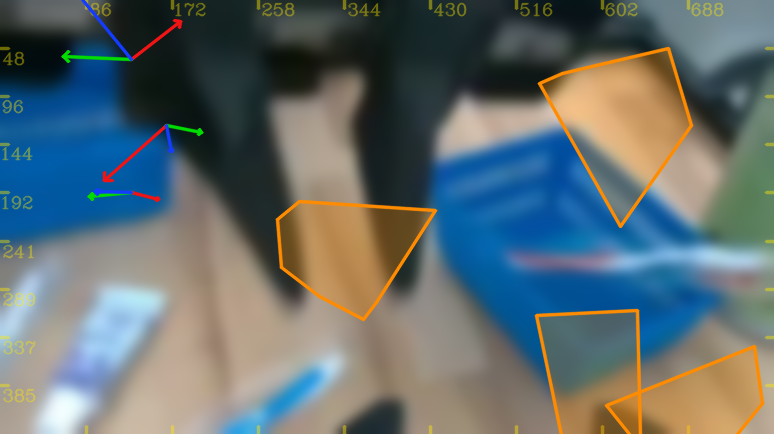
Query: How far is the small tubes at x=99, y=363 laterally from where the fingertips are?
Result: left 175 millimeters
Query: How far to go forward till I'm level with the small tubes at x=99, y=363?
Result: 217 millimeters
